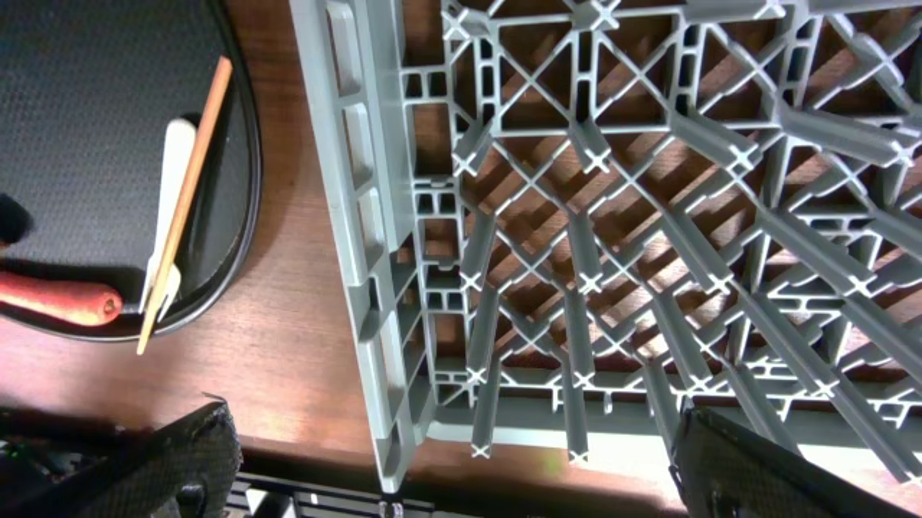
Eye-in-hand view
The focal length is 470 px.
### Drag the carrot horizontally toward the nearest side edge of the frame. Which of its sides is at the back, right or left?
Right

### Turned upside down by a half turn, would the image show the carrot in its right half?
Yes

